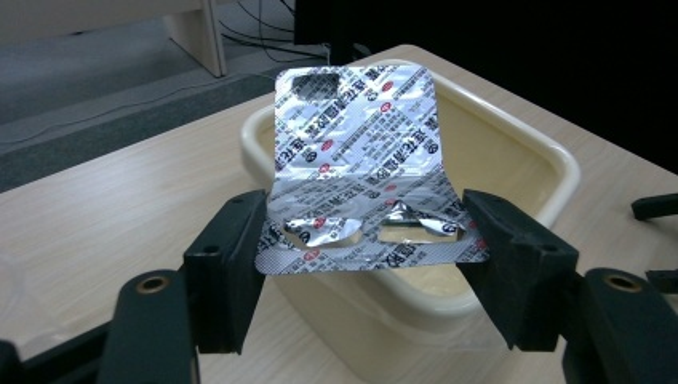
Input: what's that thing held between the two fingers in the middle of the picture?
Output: it's a silver foil blister pack with some of its pockets torn open.
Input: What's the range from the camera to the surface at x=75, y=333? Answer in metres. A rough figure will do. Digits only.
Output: 0.25
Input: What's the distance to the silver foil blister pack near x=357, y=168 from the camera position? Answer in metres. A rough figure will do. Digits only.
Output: 0.10
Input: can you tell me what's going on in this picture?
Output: a black gripper is holding a used foil blister pack over a cream plastic bin on a light wooden table.
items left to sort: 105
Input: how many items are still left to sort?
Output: 105 items
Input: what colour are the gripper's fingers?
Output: the gripper's fingers are black.
